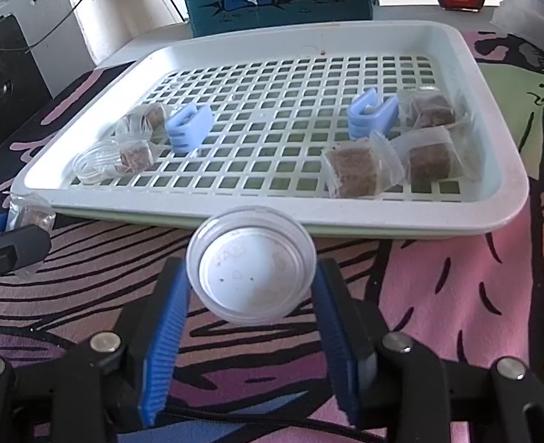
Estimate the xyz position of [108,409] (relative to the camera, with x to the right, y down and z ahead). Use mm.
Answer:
(-31, 38, 66)

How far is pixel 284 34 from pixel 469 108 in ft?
0.66

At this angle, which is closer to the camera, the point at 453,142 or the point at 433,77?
the point at 453,142

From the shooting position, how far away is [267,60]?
355 millimetres

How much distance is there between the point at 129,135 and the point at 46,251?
13.7cm

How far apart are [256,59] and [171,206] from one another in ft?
0.77

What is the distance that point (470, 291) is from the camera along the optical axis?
0.16 m

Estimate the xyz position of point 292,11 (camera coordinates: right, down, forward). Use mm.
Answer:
(29, -268, 452)

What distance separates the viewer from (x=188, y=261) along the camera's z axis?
127 mm

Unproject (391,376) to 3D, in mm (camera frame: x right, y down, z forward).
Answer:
(26, 34, 77)

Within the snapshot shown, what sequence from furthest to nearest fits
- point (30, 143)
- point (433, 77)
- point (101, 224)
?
point (30, 143), point (433, 77), point (101, 224)

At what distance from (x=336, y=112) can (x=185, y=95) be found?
145 millimetres

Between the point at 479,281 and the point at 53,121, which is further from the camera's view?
the point at 53,121

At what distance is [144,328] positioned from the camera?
8.6cm

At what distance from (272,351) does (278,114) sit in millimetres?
176

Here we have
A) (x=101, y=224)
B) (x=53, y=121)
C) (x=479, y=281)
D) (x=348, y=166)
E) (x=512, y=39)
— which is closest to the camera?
(x=479, y=281)

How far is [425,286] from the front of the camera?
0.17m

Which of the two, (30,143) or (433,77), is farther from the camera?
(30,143)

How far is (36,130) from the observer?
38.0cm

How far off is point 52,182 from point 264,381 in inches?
8.43

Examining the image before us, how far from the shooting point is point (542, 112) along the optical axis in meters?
0.23

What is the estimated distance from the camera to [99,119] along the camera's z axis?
0.31 meters

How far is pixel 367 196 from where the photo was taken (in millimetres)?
199
